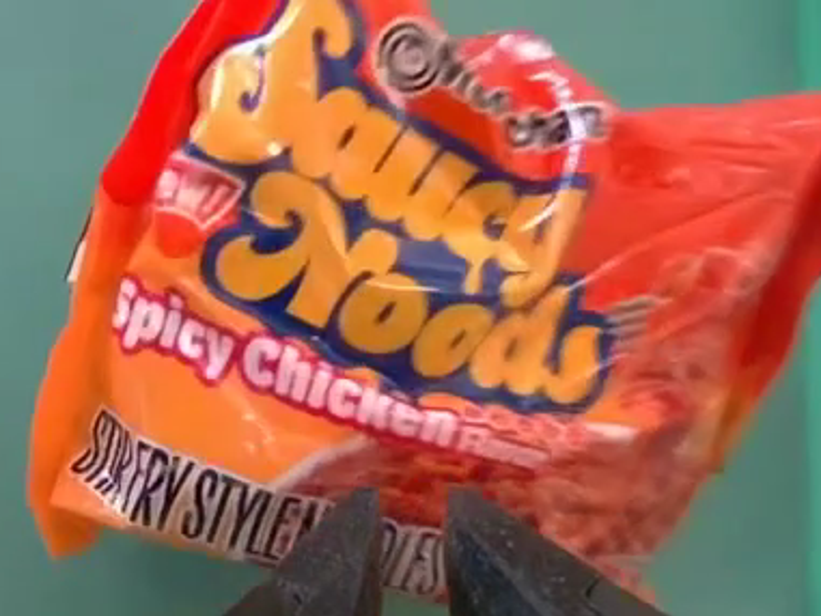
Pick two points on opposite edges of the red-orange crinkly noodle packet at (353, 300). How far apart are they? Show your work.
Physical size ≈ 11.7 cm
Edges: (81, 244), (766, 387)
Apparent size = √((766 - 81)² + (387 - 244)²) = 700 px
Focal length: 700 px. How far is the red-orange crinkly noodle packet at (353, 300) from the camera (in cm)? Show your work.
Distance from the camera = focal length · physical size / apparent size = 700 · 11.7 / 700 = 11.7 cm
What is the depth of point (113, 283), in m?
0.107
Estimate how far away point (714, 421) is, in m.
0.119
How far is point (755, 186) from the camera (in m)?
0.112
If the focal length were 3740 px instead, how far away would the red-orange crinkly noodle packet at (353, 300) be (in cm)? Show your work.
Distance from the camera = focal length · physical size / apparent size = 3740 · 11.7 / 700 = 62.5 cm
